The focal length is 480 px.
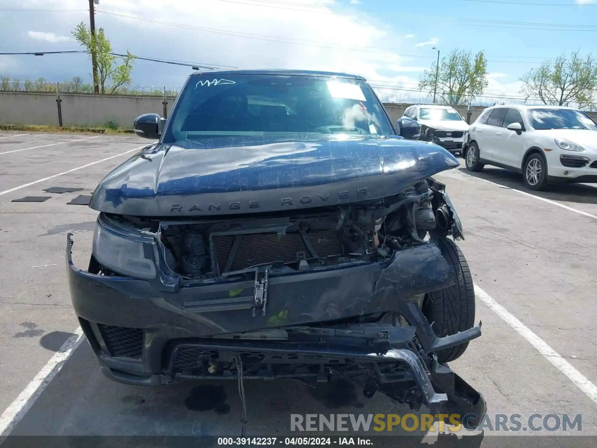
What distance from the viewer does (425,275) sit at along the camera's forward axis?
2.21 m

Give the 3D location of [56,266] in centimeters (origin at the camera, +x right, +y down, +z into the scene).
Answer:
(-241, 43, 479)

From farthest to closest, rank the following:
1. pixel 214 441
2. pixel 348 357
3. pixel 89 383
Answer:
pixel 89 383 > pixel 214 441 > pixel 348 357

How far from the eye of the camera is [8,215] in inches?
266

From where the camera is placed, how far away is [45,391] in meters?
2.82

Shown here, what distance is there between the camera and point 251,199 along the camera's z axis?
2.12m

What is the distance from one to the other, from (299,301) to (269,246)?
426 millimetres

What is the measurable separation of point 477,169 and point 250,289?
36.6ft

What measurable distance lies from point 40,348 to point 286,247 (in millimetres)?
2052

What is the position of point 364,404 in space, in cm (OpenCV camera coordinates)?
(37, 102, 273)

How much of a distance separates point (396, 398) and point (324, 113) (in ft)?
7.30

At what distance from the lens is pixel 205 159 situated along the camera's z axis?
8.48ft

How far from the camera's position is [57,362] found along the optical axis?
3121 millimetres

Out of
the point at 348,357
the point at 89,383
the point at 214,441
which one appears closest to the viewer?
the point at 348,357

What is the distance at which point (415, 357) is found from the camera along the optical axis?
2141 millimetres

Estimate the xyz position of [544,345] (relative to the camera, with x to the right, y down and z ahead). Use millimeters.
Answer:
(1760, 870, 3434)

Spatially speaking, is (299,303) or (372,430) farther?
(372,430)

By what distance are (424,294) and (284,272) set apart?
707 mm

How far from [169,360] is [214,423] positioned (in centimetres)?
60

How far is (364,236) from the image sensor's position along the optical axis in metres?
2.41

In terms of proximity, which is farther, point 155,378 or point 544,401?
point 544,401

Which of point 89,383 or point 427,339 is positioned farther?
point 89,383

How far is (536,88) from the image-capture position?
150 feet
